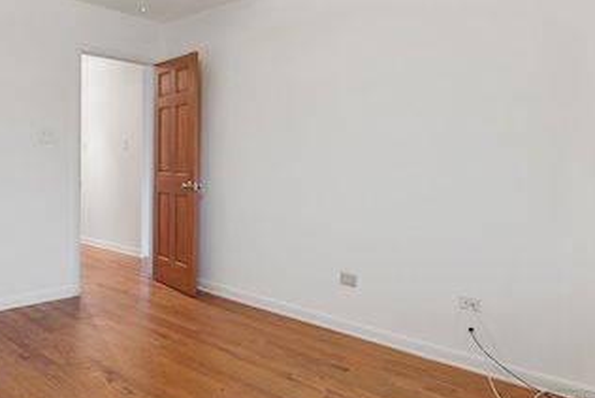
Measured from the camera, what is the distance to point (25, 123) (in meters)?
3.67

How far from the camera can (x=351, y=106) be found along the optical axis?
10.8ft

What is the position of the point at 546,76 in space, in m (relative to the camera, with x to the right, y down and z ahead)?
(1.31, -0.66, 2.54)

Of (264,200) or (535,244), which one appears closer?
(535,244)

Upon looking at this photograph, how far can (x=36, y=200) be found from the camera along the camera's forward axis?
12.5 feet

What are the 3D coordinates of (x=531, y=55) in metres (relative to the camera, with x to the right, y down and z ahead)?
(1.25, -0.79, 2.57)

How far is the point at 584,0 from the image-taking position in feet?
7.89

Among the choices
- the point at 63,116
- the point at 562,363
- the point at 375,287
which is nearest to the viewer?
the point at 562,363

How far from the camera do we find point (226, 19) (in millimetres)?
4034

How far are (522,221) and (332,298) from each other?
55.8 inches

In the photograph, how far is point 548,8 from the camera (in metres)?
2.50

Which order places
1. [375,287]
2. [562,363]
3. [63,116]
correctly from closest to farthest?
[562,363] → [375,287] → [63,116]

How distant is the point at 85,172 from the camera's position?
636 cm

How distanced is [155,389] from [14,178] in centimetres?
222

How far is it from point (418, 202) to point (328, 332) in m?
1.15

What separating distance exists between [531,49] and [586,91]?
1.15 feet

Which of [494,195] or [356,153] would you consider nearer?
[494,195]

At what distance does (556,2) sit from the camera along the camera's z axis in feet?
8.13

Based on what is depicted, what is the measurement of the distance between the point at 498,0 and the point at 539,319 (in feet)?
5.77

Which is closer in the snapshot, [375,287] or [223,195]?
[375,287]

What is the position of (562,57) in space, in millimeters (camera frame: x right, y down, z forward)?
(1365, -747, 2486)

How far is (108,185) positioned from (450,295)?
466 centimetres

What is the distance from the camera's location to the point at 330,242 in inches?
138
